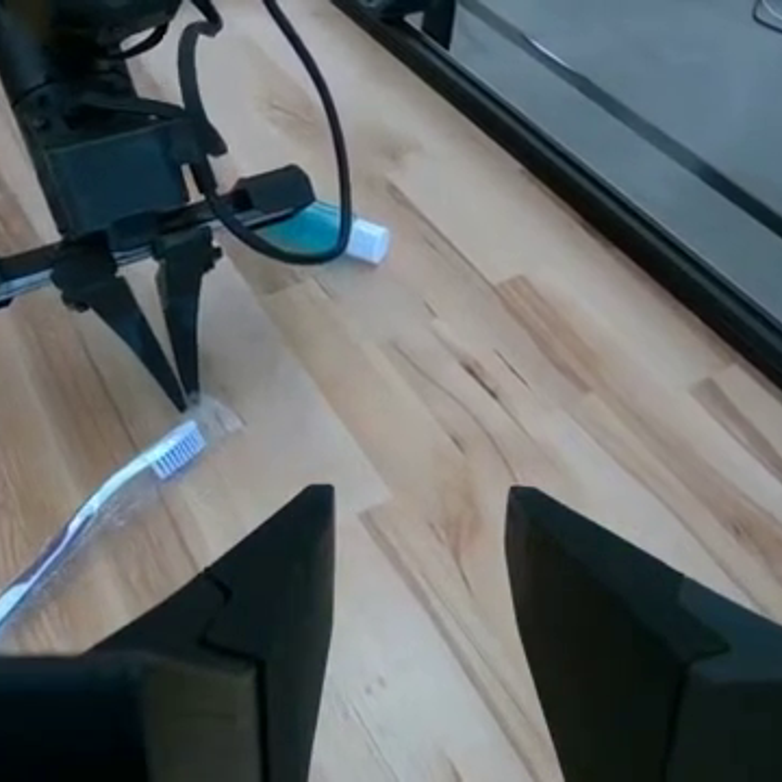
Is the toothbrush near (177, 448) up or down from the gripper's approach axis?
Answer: down
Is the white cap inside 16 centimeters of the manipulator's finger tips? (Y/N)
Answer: N
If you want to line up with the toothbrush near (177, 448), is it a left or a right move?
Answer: left
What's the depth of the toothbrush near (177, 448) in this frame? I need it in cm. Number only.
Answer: 34.9
